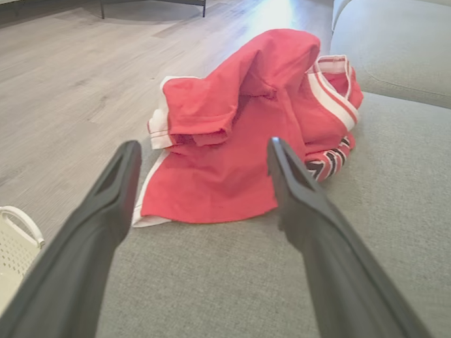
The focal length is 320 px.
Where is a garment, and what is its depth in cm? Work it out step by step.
Position in the image: (281, 93)
Opposite edges: (209, 75), (272, 208)
Span in pixels = sqrt((272 - 209)^2 + (208 - 75)^2) = 147 px
Real span: about 11.9 cm
Distance from the camera = focal length * real span / span in pixels = 320 * 11.9 / 147 = 25.9 cm
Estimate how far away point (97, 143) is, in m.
0.94
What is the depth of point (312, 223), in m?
0.07
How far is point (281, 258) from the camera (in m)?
0.23
